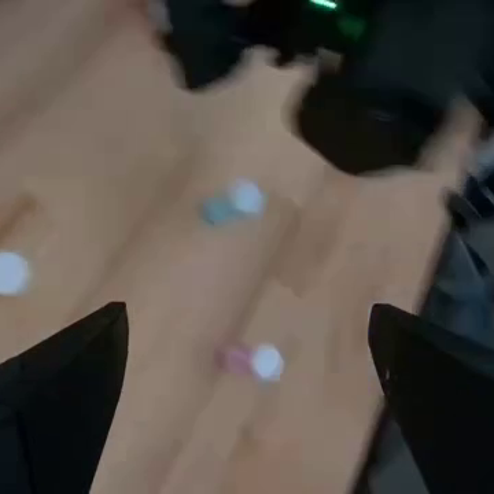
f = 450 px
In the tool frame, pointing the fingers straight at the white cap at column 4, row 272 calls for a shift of 13.8 centimetres to the left and 4.7 centimetres down.
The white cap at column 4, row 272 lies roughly 20.8 centimetres from the fingertips.
